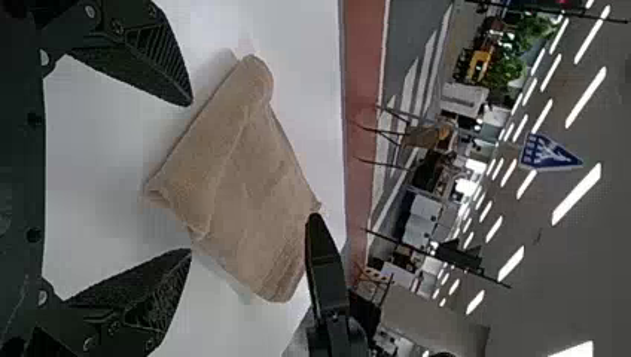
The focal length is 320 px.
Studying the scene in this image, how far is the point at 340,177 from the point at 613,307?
4167mm

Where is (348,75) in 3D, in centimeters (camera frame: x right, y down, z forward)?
(28.6, -87.8, 276.7)

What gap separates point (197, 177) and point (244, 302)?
332mm

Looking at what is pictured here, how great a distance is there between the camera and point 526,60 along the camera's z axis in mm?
9313

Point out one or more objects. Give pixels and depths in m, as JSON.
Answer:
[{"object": "towel", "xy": [246, 185], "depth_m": 0.394}]

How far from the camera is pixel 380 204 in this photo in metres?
6.226

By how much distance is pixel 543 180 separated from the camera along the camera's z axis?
6.186 m

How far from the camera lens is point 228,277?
1.544 feet

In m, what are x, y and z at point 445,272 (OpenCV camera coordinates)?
(3.525, 2.600, 8.707)

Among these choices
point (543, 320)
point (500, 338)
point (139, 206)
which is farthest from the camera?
point (500, 338)

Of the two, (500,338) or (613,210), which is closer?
(613,210)

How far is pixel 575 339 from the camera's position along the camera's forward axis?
3.696 meters

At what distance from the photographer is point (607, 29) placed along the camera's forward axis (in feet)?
19.144

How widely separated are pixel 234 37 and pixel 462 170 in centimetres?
988.6

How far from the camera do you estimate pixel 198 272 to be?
40.2 centimetres

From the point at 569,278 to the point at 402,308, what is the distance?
10.420 feet

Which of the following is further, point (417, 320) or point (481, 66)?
point (481, 66)

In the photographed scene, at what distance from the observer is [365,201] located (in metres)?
5.074
